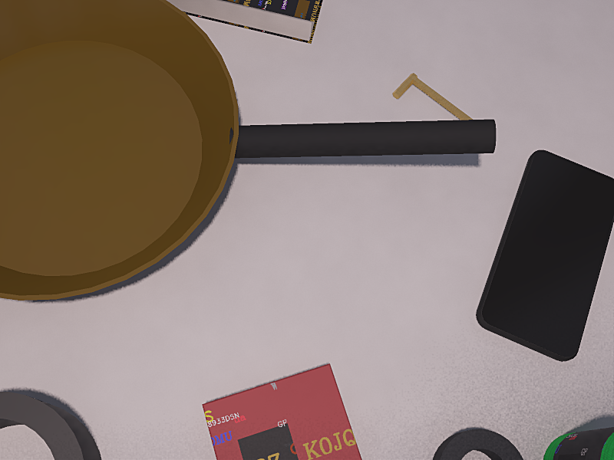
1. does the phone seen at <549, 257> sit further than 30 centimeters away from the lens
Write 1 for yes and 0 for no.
1
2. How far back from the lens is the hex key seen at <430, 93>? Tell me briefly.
About 50.8 centimeters from the camera.
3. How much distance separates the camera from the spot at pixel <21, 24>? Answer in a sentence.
The camera is 48.3 centimeters from the spot at pixel <21, 24>.
